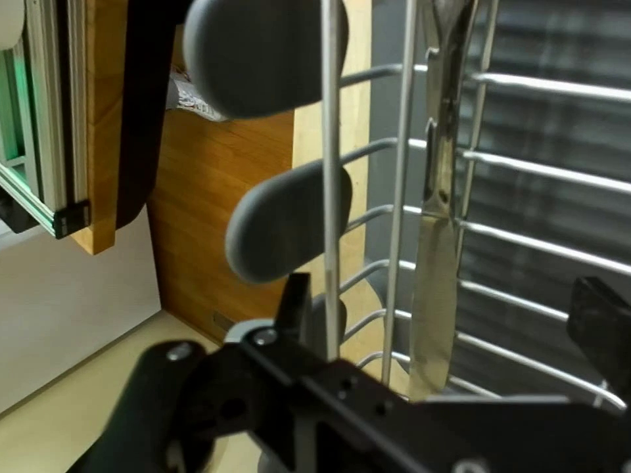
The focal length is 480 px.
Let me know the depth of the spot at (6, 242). 178.0 cm.
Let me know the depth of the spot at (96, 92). 42.9 cm.
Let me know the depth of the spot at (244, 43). 12.9 cm.
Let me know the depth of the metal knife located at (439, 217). 19.8 cm.
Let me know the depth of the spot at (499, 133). 20.3 cm.
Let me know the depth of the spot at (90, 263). 210.3 cm.
